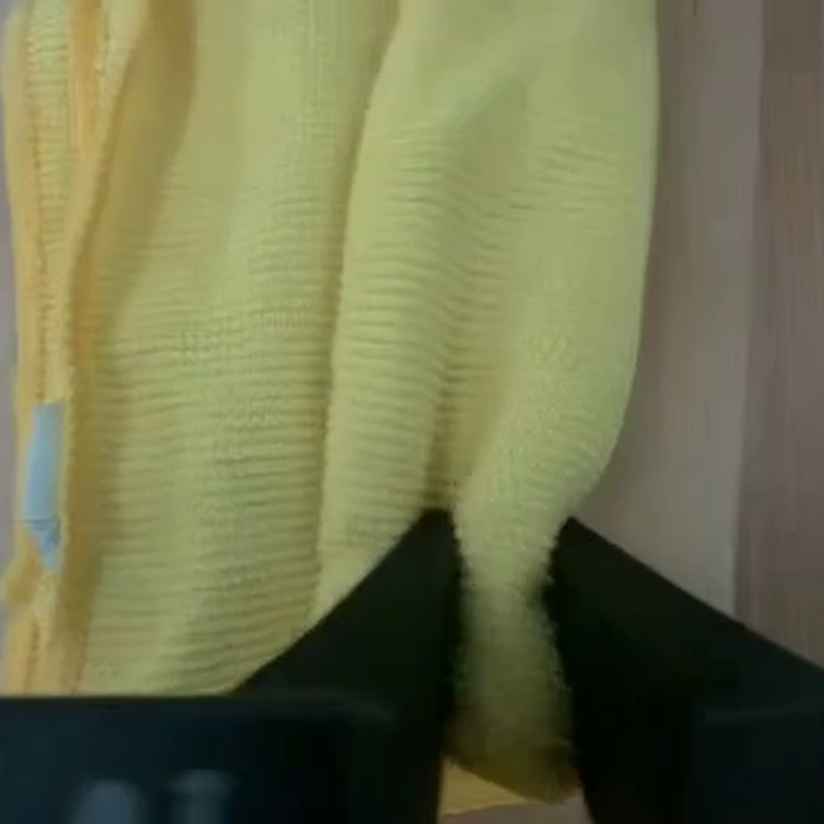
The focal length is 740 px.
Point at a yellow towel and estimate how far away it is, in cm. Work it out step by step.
Position in the image: (333, 179)
Edges: (17, 399), (623, 399)
Span in the image = 623 − 17 = 606 px
True span ≈ 9.9 cm
Depth = focal length × true span ÷ span in the image = 740 × 9.9 ÷ 606 = 12.1 cm
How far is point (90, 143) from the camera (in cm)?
12.5
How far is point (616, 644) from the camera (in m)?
0.07
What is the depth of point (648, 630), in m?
0.07
